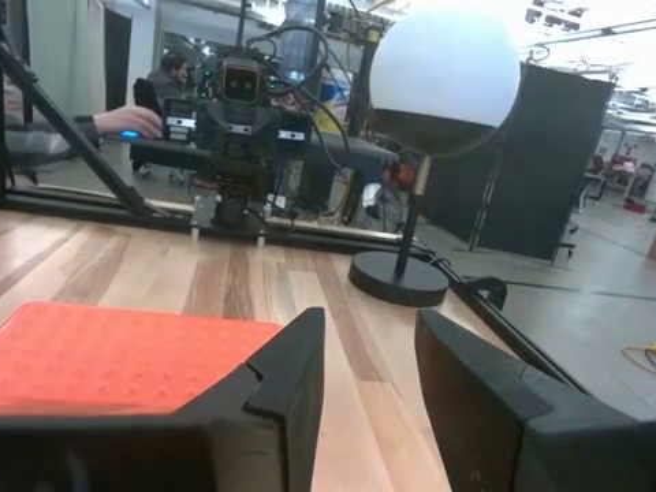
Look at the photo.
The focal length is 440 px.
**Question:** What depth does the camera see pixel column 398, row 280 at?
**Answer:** 64.1 cm

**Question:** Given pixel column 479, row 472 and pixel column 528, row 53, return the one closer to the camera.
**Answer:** pixel column 479, row 472

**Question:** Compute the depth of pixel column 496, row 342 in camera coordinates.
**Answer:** 57.1 cm

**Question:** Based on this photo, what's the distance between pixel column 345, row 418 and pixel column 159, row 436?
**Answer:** 36.7 cm

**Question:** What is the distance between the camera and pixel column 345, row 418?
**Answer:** 37.7 cm

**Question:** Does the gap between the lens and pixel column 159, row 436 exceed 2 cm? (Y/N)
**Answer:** Y

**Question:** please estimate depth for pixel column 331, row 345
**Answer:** 48.8 cm

